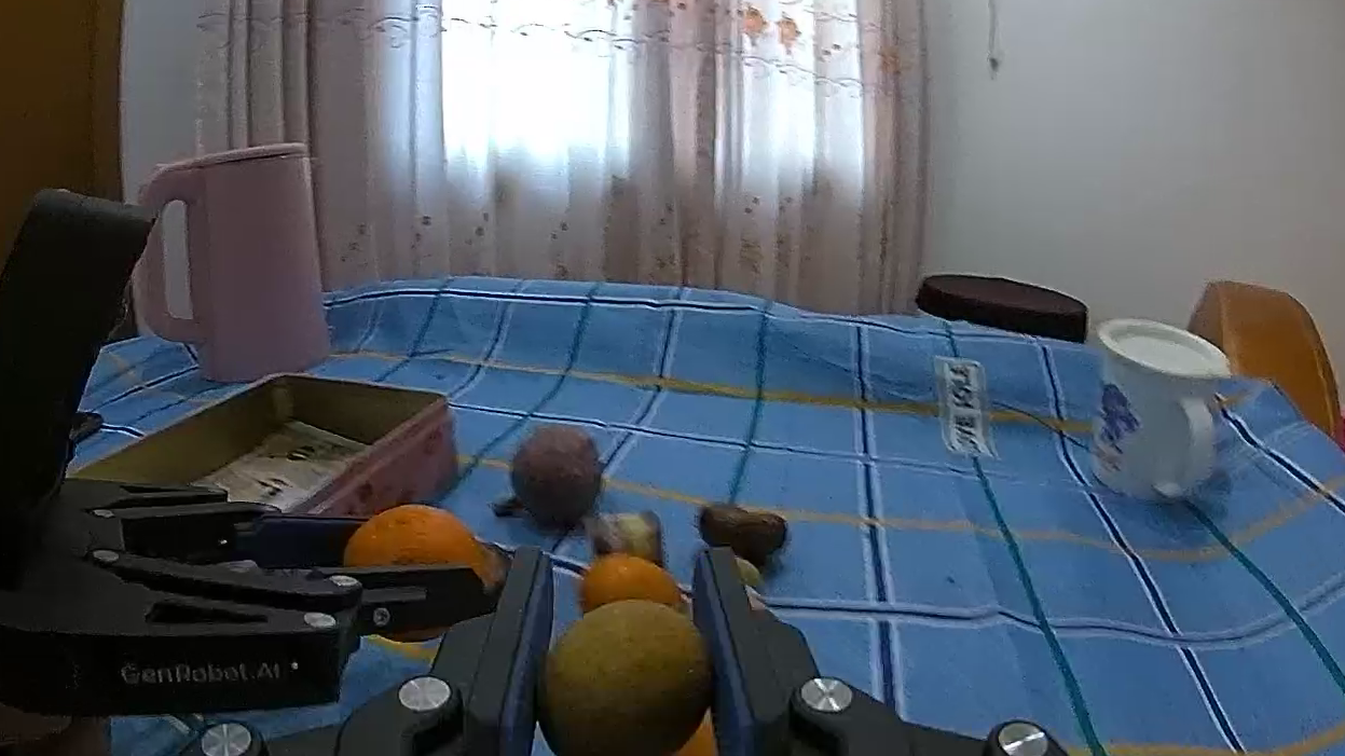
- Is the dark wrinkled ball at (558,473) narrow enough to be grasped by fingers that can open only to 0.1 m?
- yep
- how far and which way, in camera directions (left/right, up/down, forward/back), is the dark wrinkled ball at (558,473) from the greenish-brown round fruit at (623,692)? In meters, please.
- left 0.029 m, then up 0.004 m, then forward 0.227 m
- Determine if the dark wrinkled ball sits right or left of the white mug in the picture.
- left
